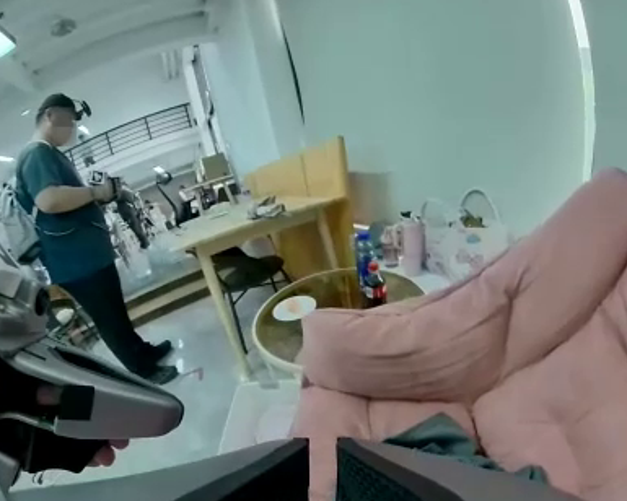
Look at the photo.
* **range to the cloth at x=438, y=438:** 29 cm.
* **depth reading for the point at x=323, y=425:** 38 cm.
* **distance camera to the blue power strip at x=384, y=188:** Blue power strip not found.
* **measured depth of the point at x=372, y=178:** 134 cm.
